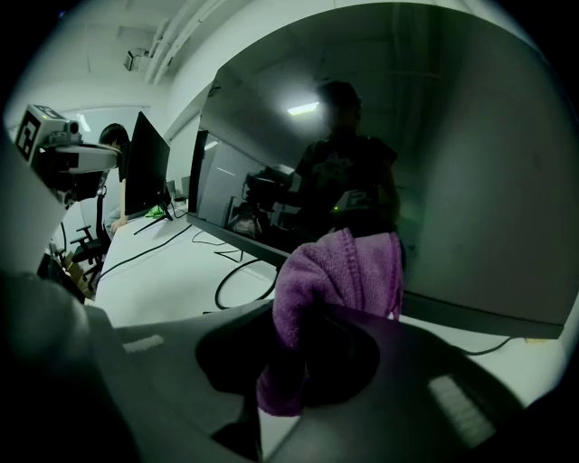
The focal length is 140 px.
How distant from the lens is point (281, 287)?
0.301 feet

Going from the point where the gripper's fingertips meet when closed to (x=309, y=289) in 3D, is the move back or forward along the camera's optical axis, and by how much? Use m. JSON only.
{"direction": "back", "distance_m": 0.021}

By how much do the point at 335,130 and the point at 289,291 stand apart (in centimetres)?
12.6

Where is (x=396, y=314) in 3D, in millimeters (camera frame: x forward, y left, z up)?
(77, -80, -63)

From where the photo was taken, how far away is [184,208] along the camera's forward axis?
96.1cm

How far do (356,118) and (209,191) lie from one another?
215mm

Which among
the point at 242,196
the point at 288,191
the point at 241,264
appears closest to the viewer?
the point at 288,191

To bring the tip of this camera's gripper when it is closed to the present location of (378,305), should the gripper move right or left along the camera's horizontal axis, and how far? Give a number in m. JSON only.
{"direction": "right", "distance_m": 0.067}

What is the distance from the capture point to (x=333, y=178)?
9.9cm

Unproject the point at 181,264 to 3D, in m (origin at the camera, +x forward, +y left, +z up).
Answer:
(0.298, 0.279, -0.090)

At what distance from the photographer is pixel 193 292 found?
222 millimetres

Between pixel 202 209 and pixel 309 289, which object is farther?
pixel 202 209

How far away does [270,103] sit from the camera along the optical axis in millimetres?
120

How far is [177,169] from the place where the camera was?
1639 millimetres

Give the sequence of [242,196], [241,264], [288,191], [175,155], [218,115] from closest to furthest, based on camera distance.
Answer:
[288,191], [242,196], [218,115], [241,264], [175,155]

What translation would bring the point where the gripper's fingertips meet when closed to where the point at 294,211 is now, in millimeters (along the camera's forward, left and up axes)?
(12, -12, 70)

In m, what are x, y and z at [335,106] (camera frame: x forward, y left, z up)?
(0.087, -0.038, 0.102)

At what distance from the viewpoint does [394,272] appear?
7.7 centimetres

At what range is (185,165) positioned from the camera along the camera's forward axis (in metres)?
1.48

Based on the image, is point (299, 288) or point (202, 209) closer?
point (299, 288)

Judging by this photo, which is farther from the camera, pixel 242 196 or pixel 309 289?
pixel 242 196

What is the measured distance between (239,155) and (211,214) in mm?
100

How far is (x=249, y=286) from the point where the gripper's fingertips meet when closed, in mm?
173

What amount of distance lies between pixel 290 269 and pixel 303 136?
0.11 meters

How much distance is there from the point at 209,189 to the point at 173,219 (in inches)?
28.95

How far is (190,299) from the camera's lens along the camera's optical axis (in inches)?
8.03

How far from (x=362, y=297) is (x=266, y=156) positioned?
147 mm
